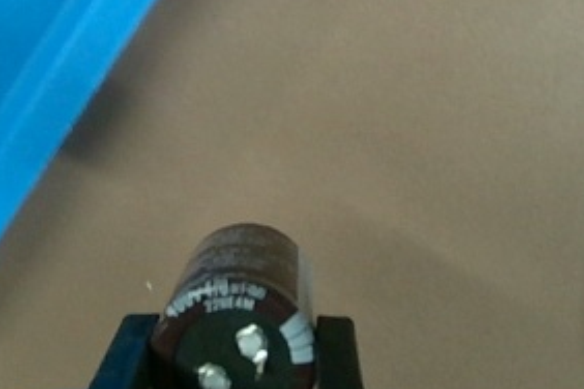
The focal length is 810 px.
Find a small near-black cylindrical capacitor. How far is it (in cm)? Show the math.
Location: (230, 340)
Endpoints: (154, 331), (311, 331)
Span in the image = 311 - 154 = 157 px
Actual span ≈ 2.8 cm
Distance = focal length × actual span / span in the image = 810 × 2.8 / 157 = 14.4 cm
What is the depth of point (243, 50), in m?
0.262
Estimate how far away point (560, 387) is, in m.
0.289
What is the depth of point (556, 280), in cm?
28.0
